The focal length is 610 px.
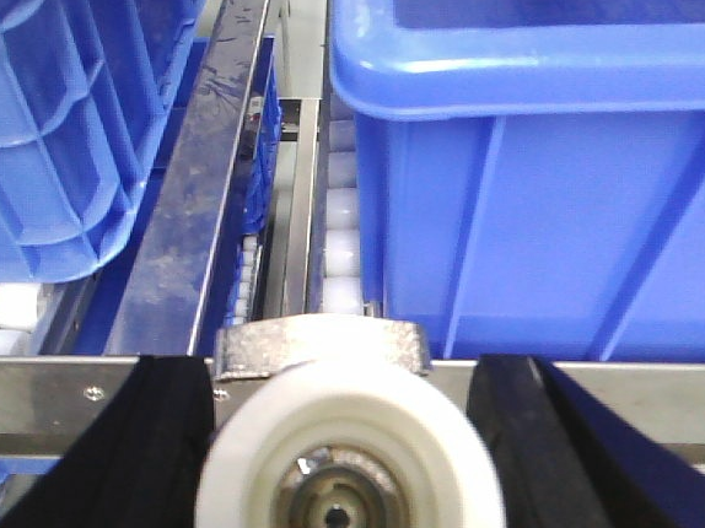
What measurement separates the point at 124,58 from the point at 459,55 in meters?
0.24

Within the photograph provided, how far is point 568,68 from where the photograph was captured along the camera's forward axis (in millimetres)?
156

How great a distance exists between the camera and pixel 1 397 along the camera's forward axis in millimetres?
274

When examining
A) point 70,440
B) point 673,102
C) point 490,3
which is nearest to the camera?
point 673,102

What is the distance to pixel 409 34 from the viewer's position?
6.35 inches

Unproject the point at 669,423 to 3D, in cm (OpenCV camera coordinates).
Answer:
(15.3, 7.7, 30.3)

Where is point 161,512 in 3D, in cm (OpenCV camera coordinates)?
(-2.2, 2.9, 7.3)

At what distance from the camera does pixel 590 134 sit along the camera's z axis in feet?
0.62

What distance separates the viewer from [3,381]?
0.870 ft

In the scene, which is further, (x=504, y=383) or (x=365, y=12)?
(x=365, y=12)

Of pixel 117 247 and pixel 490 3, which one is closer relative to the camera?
pixel 117 247

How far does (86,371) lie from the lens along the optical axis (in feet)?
0.85

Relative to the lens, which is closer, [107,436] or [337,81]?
[107,436]

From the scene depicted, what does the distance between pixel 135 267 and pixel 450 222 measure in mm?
152

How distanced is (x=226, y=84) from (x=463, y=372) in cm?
23.8

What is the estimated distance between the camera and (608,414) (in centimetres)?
8.9

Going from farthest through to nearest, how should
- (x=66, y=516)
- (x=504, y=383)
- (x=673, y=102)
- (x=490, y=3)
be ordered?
(x=490, y=3) > (x=673, y=102) > (x=504, y=383) > (x=66, y=516)

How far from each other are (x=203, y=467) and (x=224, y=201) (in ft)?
0.77

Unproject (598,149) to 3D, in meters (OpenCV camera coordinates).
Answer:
(0.078, -0.037, 0.194)

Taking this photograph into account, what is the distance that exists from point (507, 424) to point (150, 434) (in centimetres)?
5.1

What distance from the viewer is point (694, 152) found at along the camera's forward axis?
0.19m

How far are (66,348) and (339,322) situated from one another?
0.851 feet

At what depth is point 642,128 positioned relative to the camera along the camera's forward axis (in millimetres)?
188
